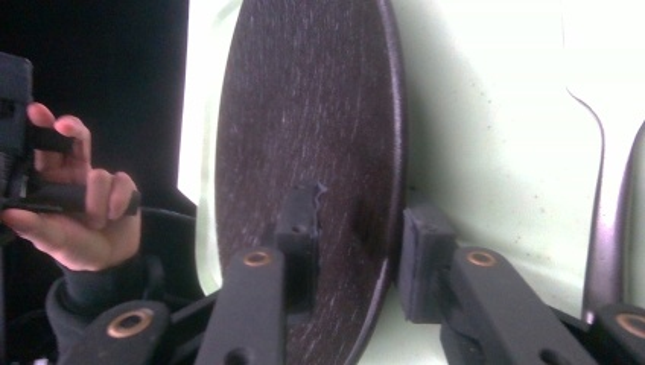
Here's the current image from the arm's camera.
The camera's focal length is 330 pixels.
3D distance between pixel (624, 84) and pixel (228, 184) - 236 millimetres
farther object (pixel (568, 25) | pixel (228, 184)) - Pixel (228, 184)
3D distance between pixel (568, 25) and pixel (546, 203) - 43 millimetres
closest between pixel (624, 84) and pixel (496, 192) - Pixel (624, 84)
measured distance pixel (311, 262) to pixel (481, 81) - 71 millimetres
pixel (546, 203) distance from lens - 82 millimetres
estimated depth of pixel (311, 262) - 78 millimetres
